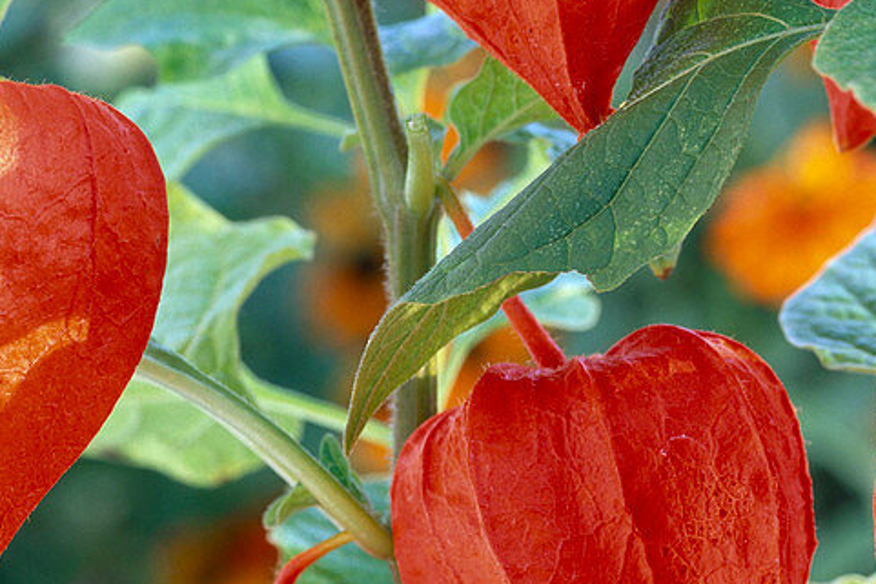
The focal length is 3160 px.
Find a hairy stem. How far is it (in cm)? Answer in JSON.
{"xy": [266, 444], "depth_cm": 38.3}
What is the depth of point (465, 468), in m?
0.334
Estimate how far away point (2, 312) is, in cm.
33.0
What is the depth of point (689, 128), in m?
0.324
